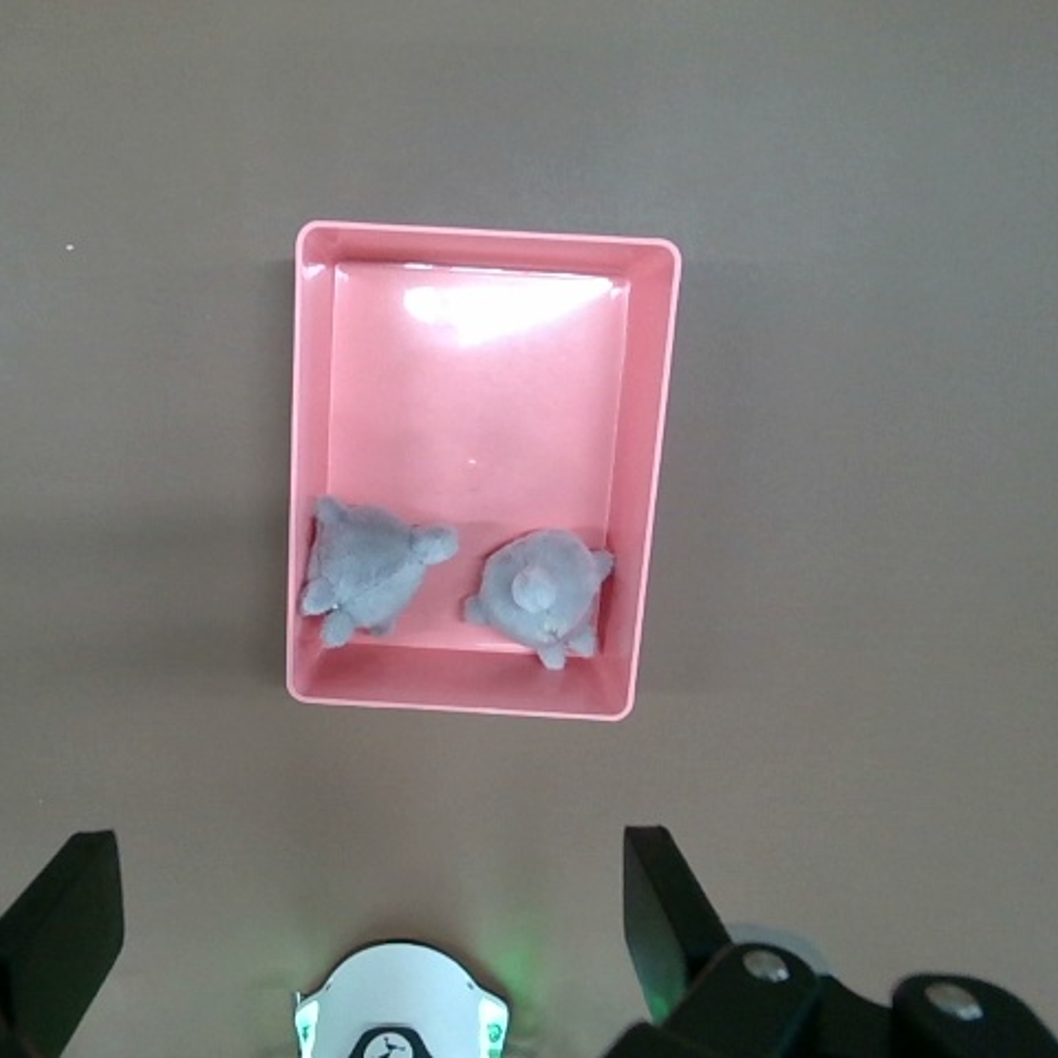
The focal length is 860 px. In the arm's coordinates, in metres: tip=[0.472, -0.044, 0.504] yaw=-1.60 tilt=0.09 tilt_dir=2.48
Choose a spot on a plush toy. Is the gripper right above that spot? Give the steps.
Plush toy: at (366, 567)
Spot straight below the gripper: (444, 483)
Offset right in the image ~ -0.053 m
Offset up in the image ~ -0.049 m
Image right, in the arm's axes = (cos(yaw), sin(yaw)) = (cos(-1.60), sin(-1.60)) = (-0.029, -1.000)
Image up, in the arm's axes = (-sin(yaw), cos(yaw)) = (1.000, -0.029)
Move = offset right * image right + offset up * image up = -0.053 * (-0.029, -1.000) + (-0.049) * (1.000, -0.029) = (-0.047, 0.054) m
New position = tip + move = (0.472, -0.044) + (-0.047, 0.054) = (0.425, 0.010) m
Length of the move = sqrt((-0.047)**2 + 0.054**2) = 0.072 m
Lined up (within 0.02 m)? 0.072 >= 0.02, so no
